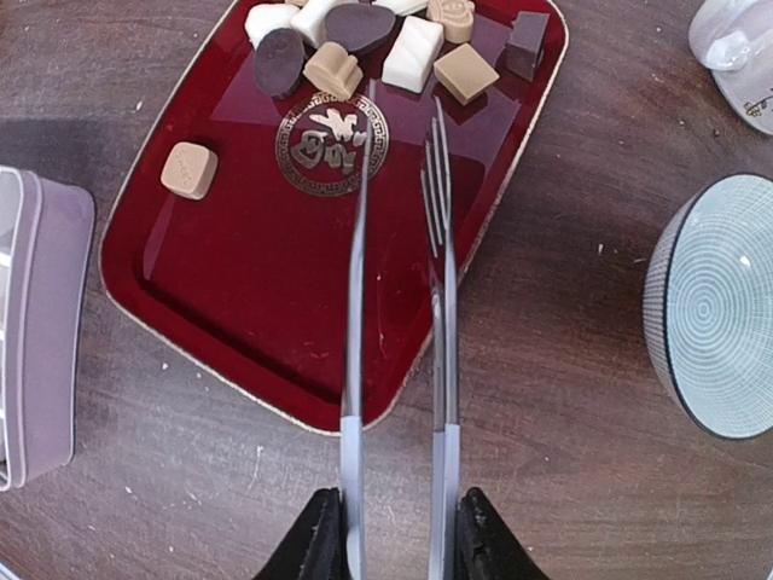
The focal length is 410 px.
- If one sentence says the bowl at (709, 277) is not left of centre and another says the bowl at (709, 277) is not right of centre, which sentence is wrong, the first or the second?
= the second
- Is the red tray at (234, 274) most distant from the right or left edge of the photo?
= right
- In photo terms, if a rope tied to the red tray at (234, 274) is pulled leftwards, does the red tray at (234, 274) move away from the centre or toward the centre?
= away from the centre
